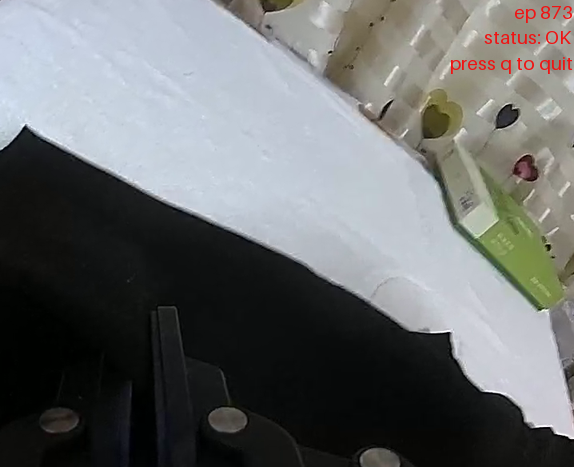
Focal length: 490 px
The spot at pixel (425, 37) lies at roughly 555 millimetres from the camera.
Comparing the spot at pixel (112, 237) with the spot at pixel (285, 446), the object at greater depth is the spot at pixel (112, 237).
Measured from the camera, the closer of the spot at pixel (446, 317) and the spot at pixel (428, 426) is the spot at pixel (428, 426).
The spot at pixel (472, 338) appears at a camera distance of 419 millimetres.
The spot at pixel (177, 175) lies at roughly 268 millimetres from the camera.
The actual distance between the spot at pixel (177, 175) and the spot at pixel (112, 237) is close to 81 millimetres.
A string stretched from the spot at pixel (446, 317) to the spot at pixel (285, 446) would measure 356 millimetres.
